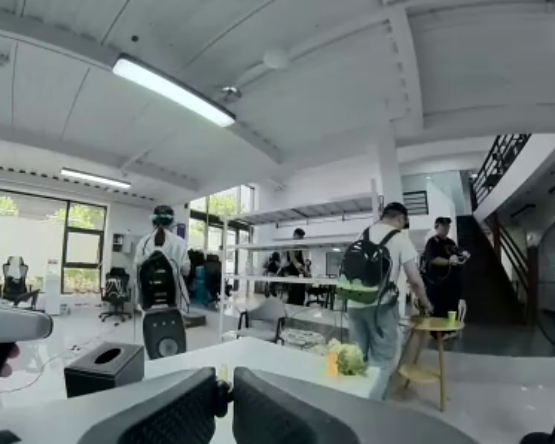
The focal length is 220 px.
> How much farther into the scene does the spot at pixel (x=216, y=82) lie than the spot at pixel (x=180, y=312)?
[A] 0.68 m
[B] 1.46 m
A
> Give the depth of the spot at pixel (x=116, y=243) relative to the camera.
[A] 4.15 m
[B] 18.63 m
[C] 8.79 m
A
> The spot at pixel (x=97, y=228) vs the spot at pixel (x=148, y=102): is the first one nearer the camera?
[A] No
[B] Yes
A
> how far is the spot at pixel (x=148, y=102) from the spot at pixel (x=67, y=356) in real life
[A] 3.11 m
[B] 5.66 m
A
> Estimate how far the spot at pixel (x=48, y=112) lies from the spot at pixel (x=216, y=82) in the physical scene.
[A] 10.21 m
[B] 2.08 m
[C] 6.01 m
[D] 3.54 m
B
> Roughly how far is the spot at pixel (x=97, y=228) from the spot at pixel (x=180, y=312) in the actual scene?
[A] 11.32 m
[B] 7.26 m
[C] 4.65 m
C
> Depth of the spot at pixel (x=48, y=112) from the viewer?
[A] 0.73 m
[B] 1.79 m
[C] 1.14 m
B
